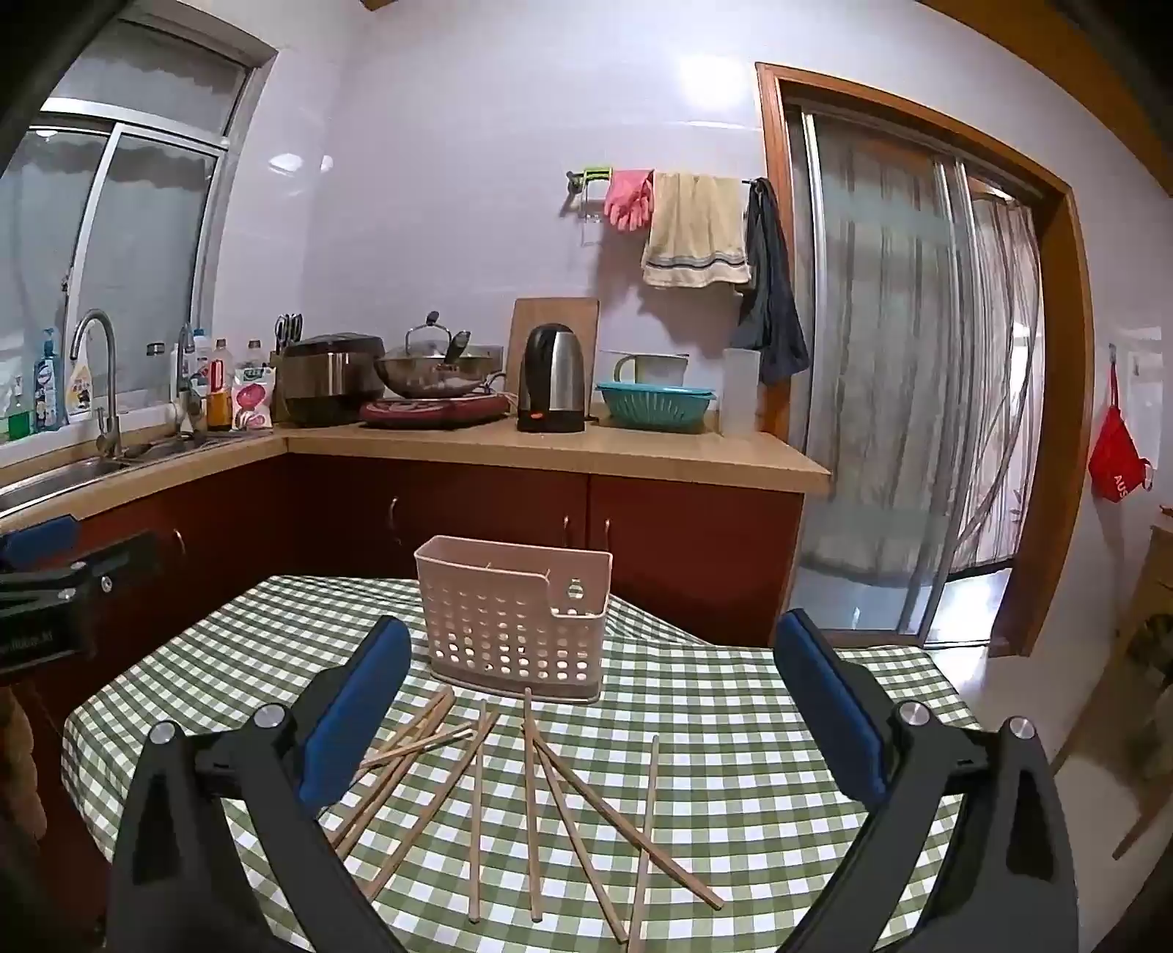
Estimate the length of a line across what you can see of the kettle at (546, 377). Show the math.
Actual span ≈ 13.6 cm
Edge pixels: (520, 377), (583, 377)
Span in the image = 583 − 520 = 63 px
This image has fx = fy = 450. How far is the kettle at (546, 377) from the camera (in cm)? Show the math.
Depth = focal length × actual span ÷ span in the image = 450 × 13.6 ÷ 63 = 97.1 cm
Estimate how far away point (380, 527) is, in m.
0.886
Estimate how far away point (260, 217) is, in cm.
106.7
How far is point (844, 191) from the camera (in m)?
1.190
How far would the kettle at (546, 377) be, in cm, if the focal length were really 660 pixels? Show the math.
Depth = focal length × actual span ÷ span in the image = 660 × 13.6 ÷ 63 = 142.5 cm
